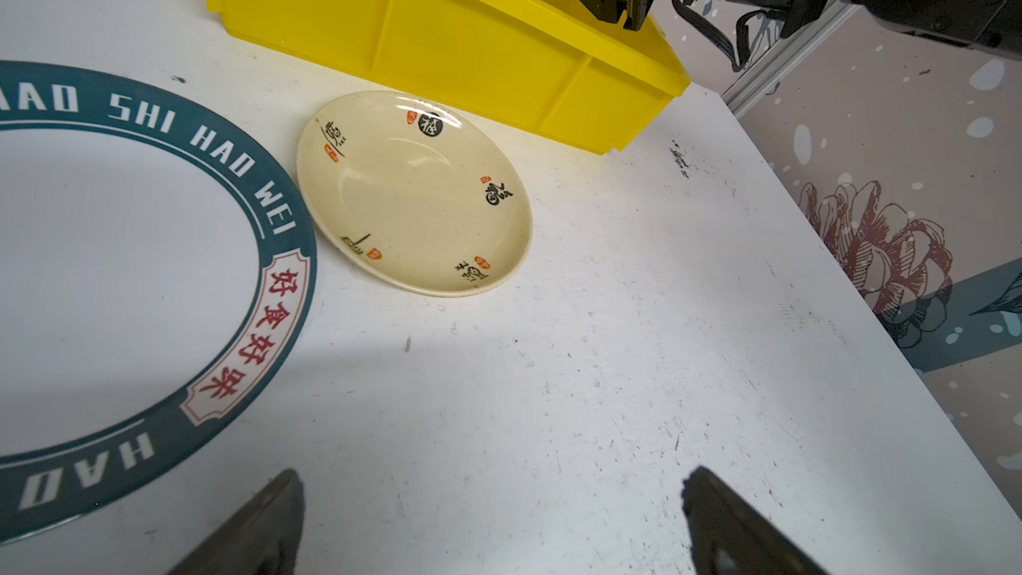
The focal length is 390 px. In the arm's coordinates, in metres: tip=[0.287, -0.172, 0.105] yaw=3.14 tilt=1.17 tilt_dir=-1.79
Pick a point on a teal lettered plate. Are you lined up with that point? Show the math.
Teal lettered plate: at (119, 286)
Spot straight below the gripper: (385, 528)
Offset right in the picture ≈ -0.121 m
Offset up in the picture ≈ 0.074 m
Picture right, in the arm's axes = (cos(yaw), sin(yaw)) = (cos(3.14), sin(3.14)) = (-1.000, 0.002)
Picture up, in the arm's axes = (-sin(yaw), cos(yaw)) = (-0.002, -1.000)
Move = offset right · picture right + offset up · picture up = -0.121 · (-1.000, 0.002) + 0.074 · (-0.002, -1.000) = (0.121, -0.074) m
Goal = tip + move = (0.287, -0.172) + (0.121, -0.074) = (0.408, -0.246) m
Length of the move = √(0.121² + (-0.074)²) = 0.142 m
Lined up (within 0.02 m)? 0.142 ≥ 0.02, so no
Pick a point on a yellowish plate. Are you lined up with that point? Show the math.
Yellowish plate: at (414, 193)
Spot straight below the gripper: (385, 528)
Offset right in the picture ≈ -0.009 m, ignoring height (the point only appears right of the landing spot because of the viewpoint)
Offset up in the picture ≈ 0.175 m
Picture right, in the arm's axes = (cos(yaw), sin(yaw)) = (cos(3.14), sin(3.14)) = (-1.000, 0.002)
Picture up, in the arm's axes = (-sin(yaw), cos(yaw)) = (-0.002, -1.000)
Move = offset right · picture right + offset up · picture up = -0.009 · (-1.000, 0.002) + 0.175 · (-0.002, -1.000) = (0.009, -0.175) m
Goal = tip + move = (0.287, -0.172) + (0.009, -0.175) = (0.296, -0.347) m
Length of the move = √(0.009² + (-0.175)²) = 0.175 m
Lined up (within 0.02 m)? 0.175 ≥ 0.02, so no
